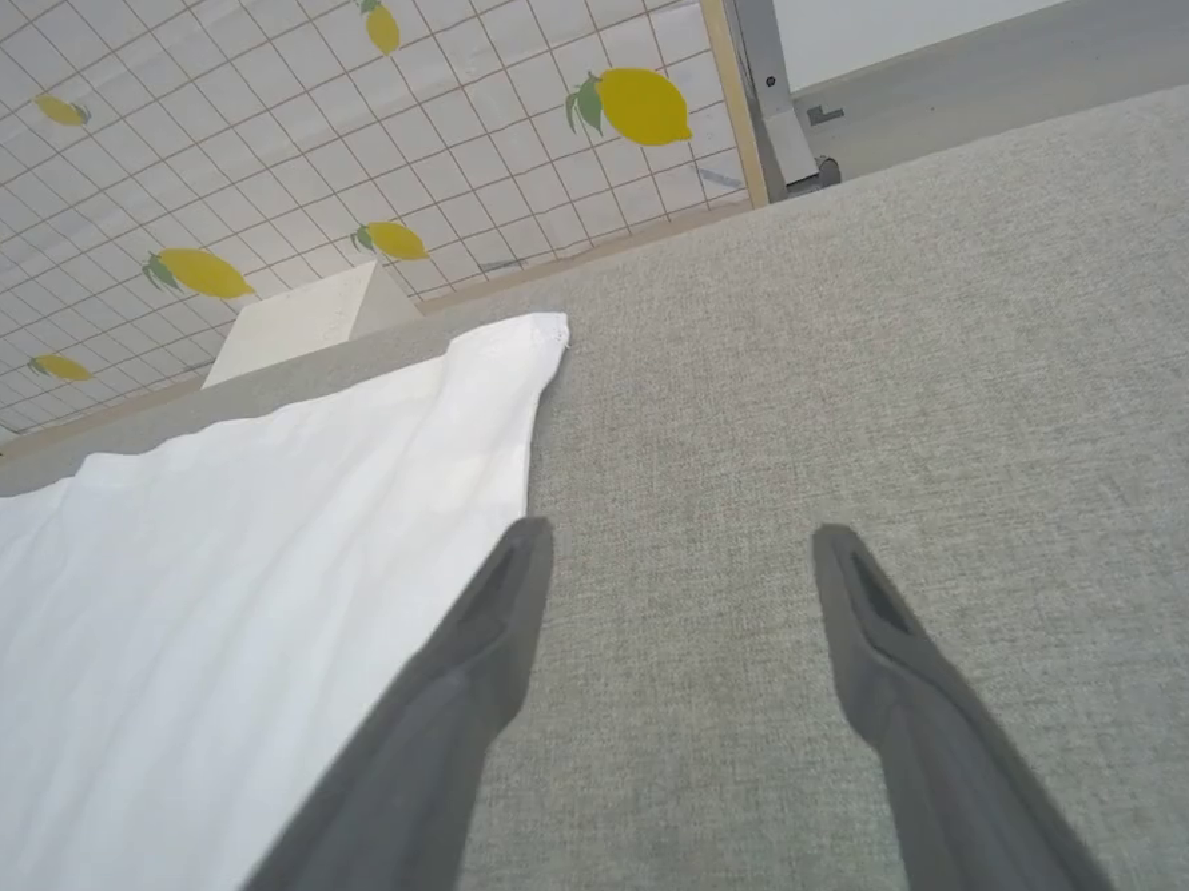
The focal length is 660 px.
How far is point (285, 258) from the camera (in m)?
0.817
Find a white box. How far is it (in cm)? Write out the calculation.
Position in the image: (303, 321)
Opposite edges: (221, 346), (401, 288)
Span in the image = √((401 - 221)² + (346 - 288)²) = 189 px
Physical span ≈ 24.5 cm
Distance from the camera = focal length × physical span / span in the image = 660 × 24.5 / 189 = 85.6 cm
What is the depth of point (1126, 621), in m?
0.130
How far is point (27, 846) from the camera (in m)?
0.186
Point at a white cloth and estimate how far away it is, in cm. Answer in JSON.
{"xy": [205, 603], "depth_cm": 22.0}
